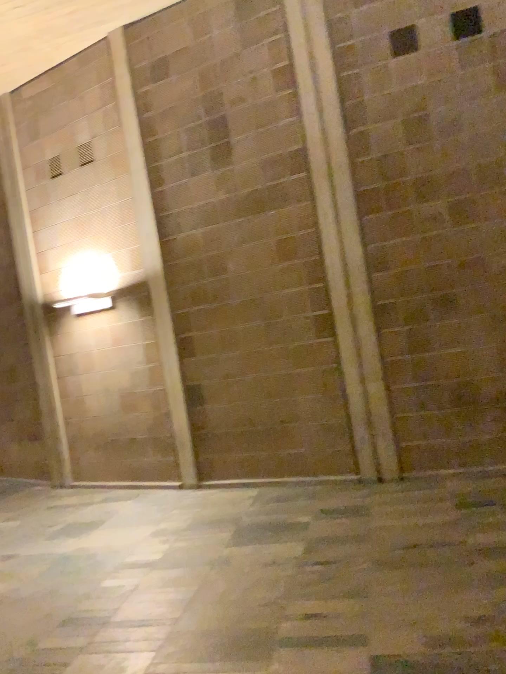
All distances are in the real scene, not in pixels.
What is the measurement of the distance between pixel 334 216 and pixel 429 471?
94.0 inches

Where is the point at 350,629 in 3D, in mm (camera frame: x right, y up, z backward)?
(475, -1443, -2693)

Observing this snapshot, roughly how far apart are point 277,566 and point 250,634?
0.78m

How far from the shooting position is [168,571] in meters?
3.73

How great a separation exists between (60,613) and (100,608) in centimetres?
25

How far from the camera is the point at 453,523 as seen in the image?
3.76 meters

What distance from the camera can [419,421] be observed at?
488cm

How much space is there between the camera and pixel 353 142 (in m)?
4.95

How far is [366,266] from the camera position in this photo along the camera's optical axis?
16.1ft

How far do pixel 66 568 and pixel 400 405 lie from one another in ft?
9.81

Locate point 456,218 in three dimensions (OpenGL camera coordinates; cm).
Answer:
(172, 94, -471)

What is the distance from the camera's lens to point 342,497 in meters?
4.69

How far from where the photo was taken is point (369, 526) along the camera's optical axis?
13.0ft

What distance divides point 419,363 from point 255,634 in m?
2.80

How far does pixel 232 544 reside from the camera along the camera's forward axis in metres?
4.01

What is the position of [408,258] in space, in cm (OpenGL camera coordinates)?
(135, 62, -483)

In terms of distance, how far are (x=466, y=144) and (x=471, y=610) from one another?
3.56 meters

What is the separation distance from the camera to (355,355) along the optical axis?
16.3 ft
